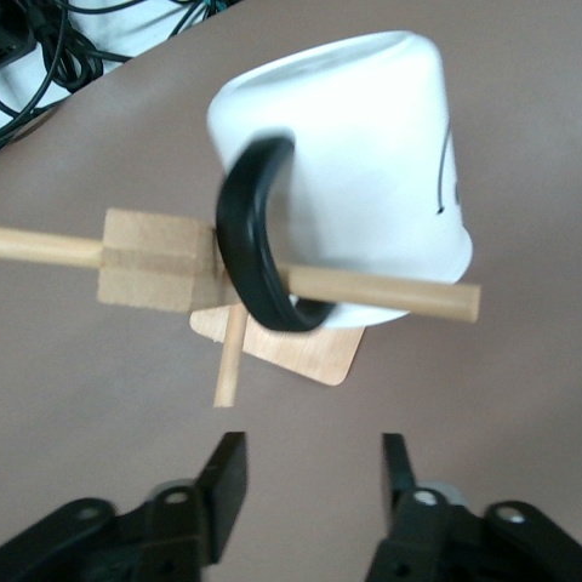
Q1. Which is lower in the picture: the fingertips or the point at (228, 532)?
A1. the point at (228, 532)

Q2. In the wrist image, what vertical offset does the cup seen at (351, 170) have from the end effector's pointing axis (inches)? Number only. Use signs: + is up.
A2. 4.1

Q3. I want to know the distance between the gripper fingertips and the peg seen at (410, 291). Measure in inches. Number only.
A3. 3.0

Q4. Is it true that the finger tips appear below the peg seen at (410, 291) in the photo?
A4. yes

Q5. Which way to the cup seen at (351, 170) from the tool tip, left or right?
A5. right

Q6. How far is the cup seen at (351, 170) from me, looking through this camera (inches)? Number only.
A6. 5.9

